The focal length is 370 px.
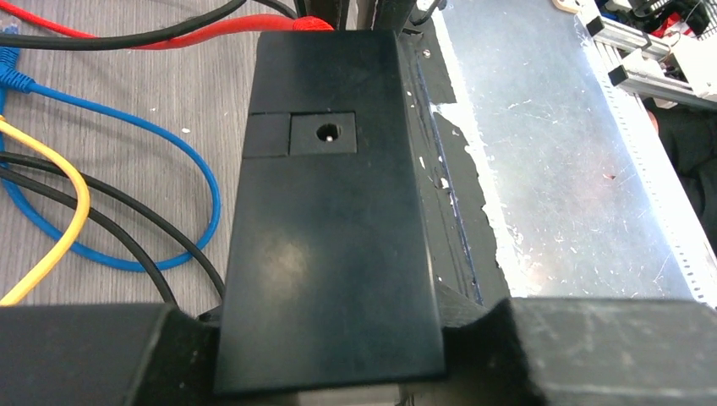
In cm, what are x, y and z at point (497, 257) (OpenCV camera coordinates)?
(14.9, 5.8, 39.1)

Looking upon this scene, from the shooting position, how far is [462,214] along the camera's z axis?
15.39 inches

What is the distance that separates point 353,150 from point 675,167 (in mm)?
1019

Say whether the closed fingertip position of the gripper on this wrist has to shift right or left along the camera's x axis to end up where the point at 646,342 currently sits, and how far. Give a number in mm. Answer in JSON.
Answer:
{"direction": "right", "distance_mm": 28}

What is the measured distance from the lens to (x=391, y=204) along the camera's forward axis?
56mm

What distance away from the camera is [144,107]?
0.955 feet

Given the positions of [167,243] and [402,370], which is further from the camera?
[167,243]

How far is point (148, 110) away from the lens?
0.959 feet

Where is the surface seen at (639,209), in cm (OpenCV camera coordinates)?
(43.0, 0.9, 55.3)

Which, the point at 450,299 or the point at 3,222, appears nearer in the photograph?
the point at 450,299

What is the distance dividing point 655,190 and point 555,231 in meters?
0.29

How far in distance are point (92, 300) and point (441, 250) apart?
0.944 ft

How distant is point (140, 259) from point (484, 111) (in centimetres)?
41.9

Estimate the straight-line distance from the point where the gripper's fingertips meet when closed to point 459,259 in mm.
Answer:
248

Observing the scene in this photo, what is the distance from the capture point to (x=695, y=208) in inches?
32.02

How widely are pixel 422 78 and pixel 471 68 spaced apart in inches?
3.82

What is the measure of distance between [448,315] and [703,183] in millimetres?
1064

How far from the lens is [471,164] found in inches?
16.74

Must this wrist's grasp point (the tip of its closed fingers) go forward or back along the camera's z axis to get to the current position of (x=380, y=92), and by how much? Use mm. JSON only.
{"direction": "back", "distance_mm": 82}

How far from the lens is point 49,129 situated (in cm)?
25.7

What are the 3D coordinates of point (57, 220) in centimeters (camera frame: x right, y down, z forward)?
(-20.0, 1.1, 24.0)

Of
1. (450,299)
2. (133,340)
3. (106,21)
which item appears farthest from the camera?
(106,21)

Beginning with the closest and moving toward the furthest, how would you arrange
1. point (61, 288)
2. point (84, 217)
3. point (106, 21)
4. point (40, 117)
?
point (84, 217), point (61, 288), point (40, 117), point (106, 21)

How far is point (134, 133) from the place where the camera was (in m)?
0.28

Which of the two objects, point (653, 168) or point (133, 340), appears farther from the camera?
point (653, 168)

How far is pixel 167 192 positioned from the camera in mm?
276

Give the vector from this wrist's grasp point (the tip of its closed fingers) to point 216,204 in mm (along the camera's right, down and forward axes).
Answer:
(-105, -18, 129)
